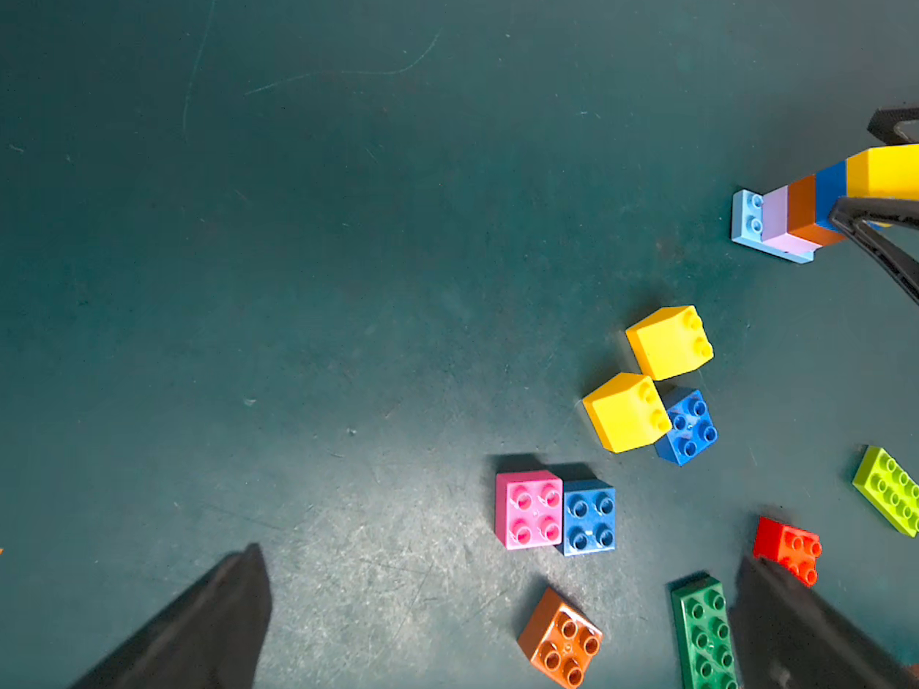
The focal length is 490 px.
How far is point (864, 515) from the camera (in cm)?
34.9
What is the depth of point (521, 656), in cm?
26.7
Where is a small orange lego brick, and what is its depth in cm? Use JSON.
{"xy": [561, 641], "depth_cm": 25.5}
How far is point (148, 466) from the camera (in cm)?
21.8
